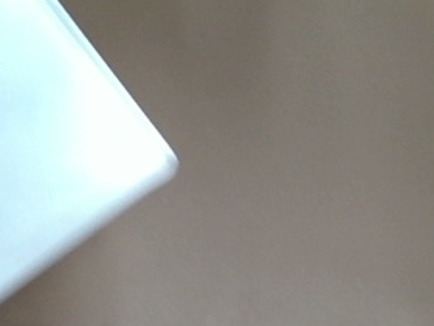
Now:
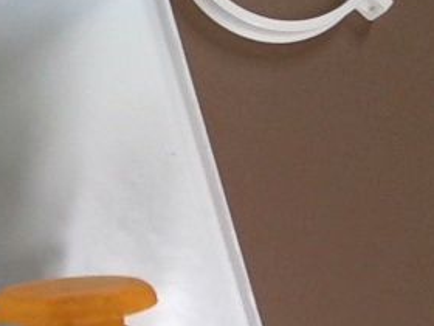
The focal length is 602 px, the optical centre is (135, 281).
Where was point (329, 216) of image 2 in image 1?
out of view
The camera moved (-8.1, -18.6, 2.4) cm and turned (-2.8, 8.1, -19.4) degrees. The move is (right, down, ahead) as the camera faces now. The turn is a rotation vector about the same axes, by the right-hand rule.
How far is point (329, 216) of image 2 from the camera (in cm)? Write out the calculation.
In image 1: out of view, so can't triangulate
Depth by eye ≈ 45.0 cm
